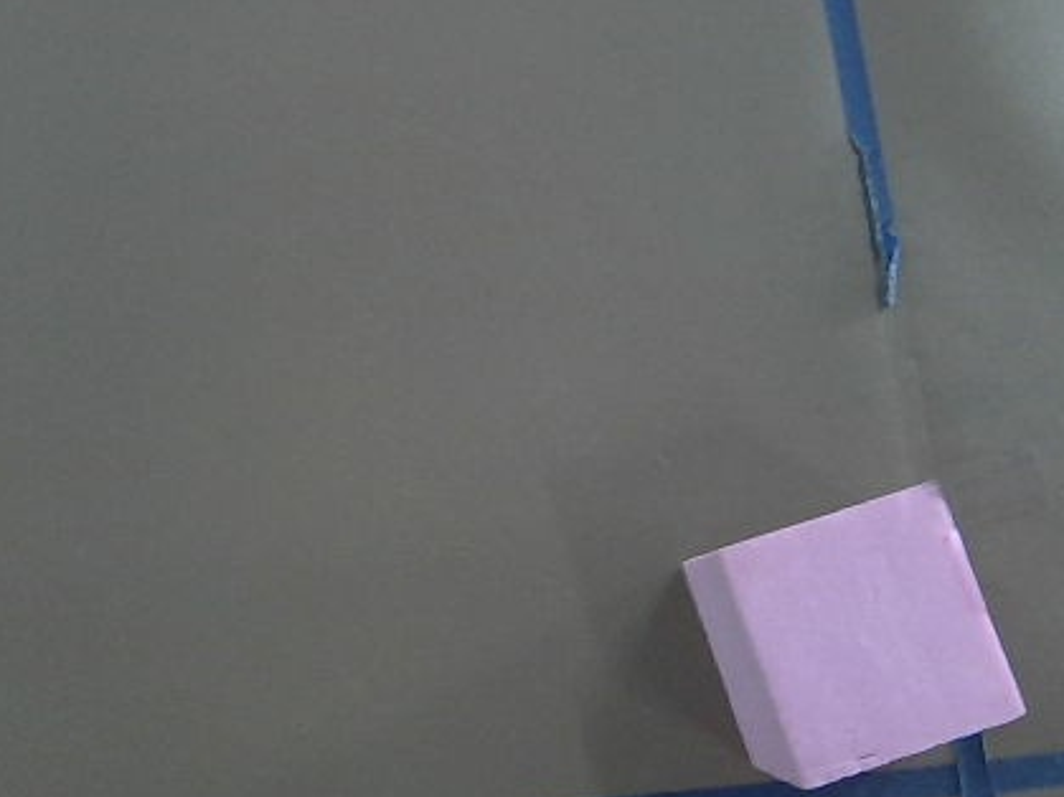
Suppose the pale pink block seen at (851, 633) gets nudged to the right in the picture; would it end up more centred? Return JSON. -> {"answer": "no"}
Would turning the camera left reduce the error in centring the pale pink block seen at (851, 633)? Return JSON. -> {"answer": "no"}
